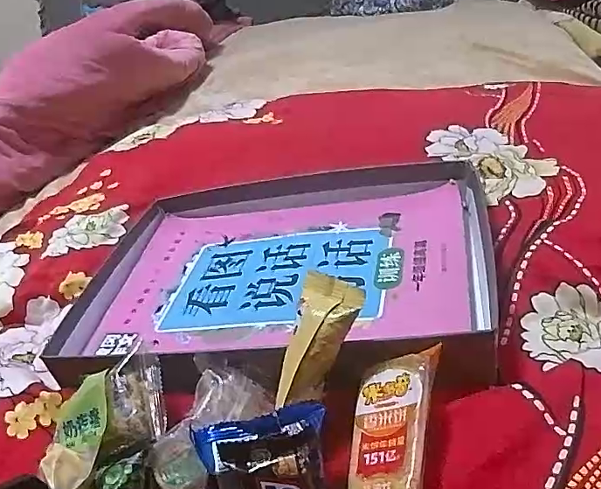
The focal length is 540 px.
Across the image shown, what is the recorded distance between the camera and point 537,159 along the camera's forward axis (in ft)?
1.590

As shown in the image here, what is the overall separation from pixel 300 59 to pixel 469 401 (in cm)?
105.2

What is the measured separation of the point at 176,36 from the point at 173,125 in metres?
0.602

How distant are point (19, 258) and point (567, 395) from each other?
53.6 cm

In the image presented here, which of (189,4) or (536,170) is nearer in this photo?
(536,170)

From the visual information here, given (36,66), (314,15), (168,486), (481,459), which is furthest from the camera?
(314,15)

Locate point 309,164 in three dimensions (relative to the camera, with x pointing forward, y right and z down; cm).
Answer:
(58.6, 0.9, -8.7)

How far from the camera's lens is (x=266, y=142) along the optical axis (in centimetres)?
67.5

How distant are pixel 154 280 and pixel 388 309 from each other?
0.211m

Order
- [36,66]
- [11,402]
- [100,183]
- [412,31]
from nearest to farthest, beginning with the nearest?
[11,402] → [100,183] → [36,66] → [412,31]

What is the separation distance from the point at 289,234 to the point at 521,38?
34.02 inches

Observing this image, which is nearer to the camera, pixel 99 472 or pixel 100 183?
pixel 99 472

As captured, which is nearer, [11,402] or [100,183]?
[11,402]

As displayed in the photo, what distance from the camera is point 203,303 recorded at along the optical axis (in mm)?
401

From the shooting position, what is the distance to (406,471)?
8.22 inches

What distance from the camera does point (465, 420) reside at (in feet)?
0.798

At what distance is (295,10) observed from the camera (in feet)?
6.728

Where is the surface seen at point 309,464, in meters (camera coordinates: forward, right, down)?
(0.210, 0.002, 0.090)

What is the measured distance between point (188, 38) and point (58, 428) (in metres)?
1.226

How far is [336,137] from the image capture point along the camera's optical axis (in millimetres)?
637

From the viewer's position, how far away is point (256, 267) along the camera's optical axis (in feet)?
1.395

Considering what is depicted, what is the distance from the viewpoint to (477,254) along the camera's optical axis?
361mm

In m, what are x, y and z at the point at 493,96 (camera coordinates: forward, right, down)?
(0.681, 0.253, -0.209)
